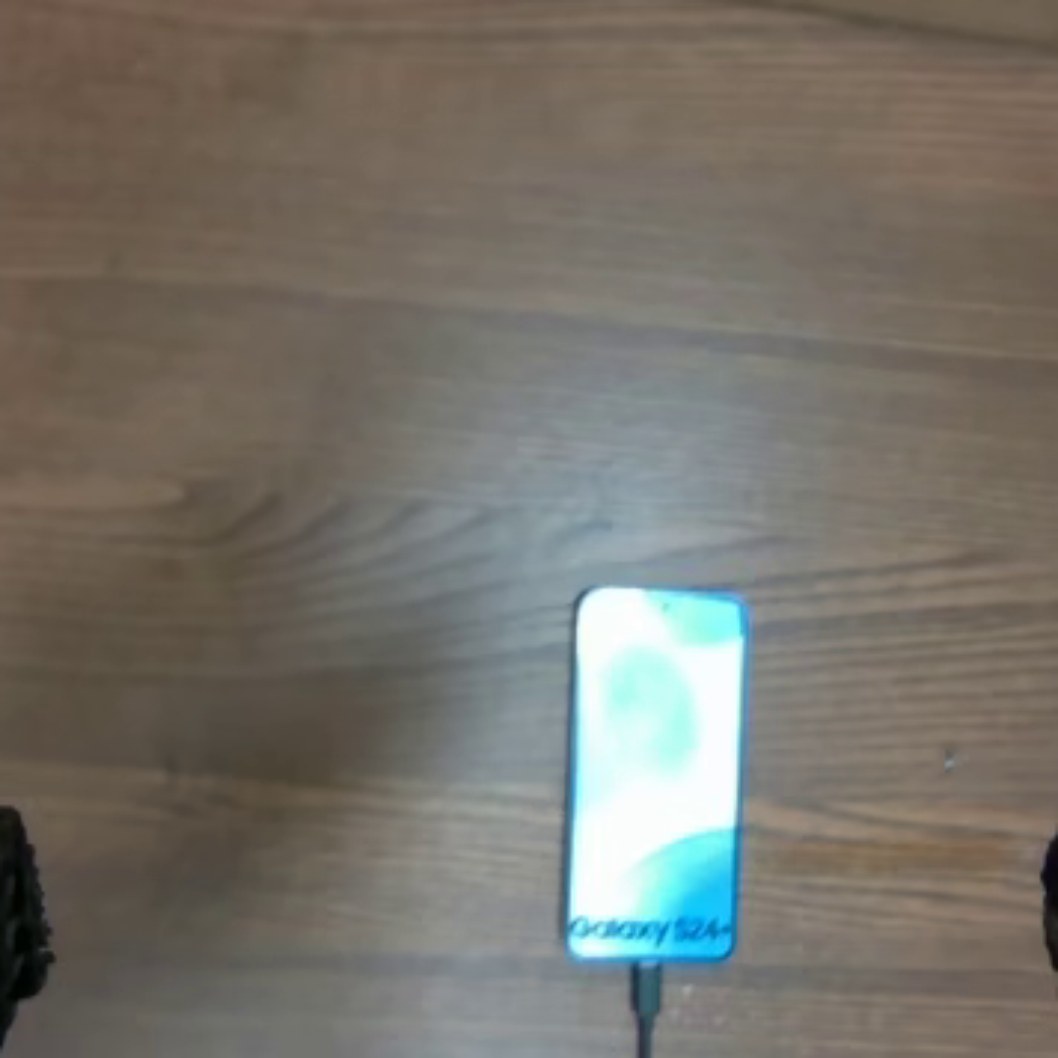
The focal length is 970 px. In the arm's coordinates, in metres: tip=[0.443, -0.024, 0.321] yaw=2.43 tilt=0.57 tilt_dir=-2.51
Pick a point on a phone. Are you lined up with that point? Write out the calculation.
Phone: at (658, 685)
Where the gripper would land: (408, 678)
Error right in the image ≈ 0.108 m
Error up in the image ≈ -0.002 m
Image right, in the arm's axes = (cos(yaw), sin(yaw)) = (cos(2.43), sin(2.43)) = (-0.757, 0.653)
Image up, in the arm's axes = (-sin(yaw), cos(yaw)) = (-0.653, -0.757)
Move = error right × image right + error up × image up = 0.108 × (-0.757, 0.653) + (-0.002) × (-0.653, -0.757) = (-0.080, 0.072) m
New position = tip + move = (0.443, -0.024) + (-0.080, 0.072) = (0.363, 0.048) m
Distance to move = √((-0.080)² + 0.072²) = 0.108 m
Lined up (within 0.02 m)? 0.108 ≥ 0.02, so no
